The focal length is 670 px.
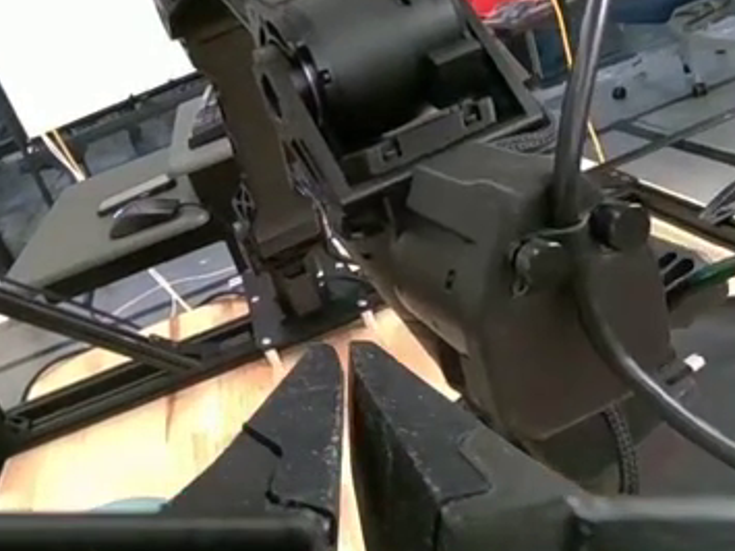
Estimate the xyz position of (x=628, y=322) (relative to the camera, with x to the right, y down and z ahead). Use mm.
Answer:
(72, 13, 201)

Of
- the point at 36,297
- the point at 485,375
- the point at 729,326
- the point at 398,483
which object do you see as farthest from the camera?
the point at 36,297

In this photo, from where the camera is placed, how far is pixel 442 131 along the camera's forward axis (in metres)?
0.23

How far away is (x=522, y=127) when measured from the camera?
0.24 m

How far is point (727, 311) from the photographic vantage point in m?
0.49

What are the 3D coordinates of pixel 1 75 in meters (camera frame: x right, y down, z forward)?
(-1.691, -0.925, 2.889)

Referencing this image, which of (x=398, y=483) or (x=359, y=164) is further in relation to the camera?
(x=359, y=164)

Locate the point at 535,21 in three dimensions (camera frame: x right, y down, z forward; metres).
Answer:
(0.580, -0.894, 2.435)

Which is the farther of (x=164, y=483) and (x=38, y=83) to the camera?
(x=38, y=83)

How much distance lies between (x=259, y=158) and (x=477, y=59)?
1.113 feet

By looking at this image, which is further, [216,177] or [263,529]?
[216,177]

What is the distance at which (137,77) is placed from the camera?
3.08m

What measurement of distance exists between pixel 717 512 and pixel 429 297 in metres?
0.17

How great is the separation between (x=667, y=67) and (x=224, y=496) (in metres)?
4.17

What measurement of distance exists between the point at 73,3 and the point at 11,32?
12.28 inches

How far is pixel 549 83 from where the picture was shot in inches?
142.25

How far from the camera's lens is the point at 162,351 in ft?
2.29

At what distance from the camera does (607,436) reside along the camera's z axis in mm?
245

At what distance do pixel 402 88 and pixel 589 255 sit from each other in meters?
0.09

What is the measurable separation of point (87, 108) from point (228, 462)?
3371 millimetres

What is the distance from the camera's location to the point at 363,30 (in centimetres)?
23.3

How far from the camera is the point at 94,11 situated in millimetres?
2901

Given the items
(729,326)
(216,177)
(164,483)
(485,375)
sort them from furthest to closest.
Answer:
(216,177) → (164,483) → (729,326) → (485,375)
